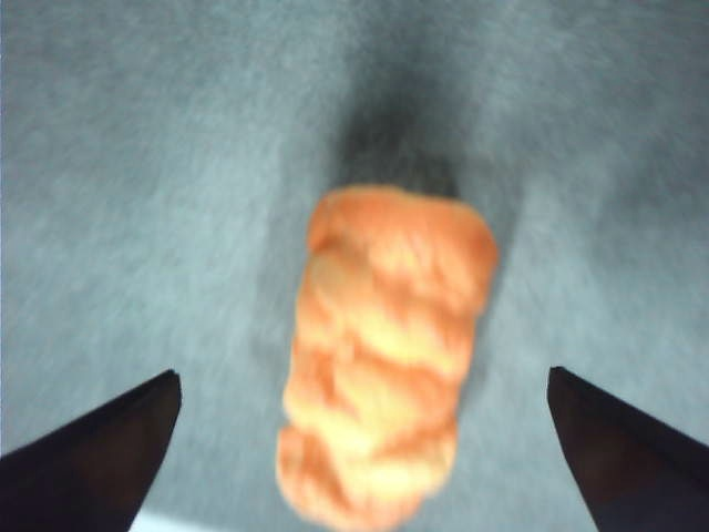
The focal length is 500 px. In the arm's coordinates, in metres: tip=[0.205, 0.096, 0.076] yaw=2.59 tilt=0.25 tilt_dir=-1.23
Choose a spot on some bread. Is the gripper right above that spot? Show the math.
Bread: pixel (397, 276)
Going straight down, the gripper lands at: (378, 356)
Error right in the image: about 0.004 m
Error up in the image: about 0.022 m
Image right, in the arm's axes = (cos(yaw), sin(yaw)) = (cos(2.59), sin(2.59)) = (-0.852, 0.524)
Image up, in the arm's axes = (-sin(yaw), cos(yaw)) = (-0.524, -0.852)
Move = error right * image right + error up * image up = 0.004 * (-0.852, 0.524) + 0.022 * (-0.524, -0.852) = (-0.015, -0.017) m
Target = tip + move = (0.205, 0.096) + (-0.015, -0.017) = (0.190, 0.079) m
Length of the move = sqrt((-0.015)^2 + (-0.017)^2) = 0.023 m
Lined up (within 0.02 m)? 0.023 >= 0.02, so no
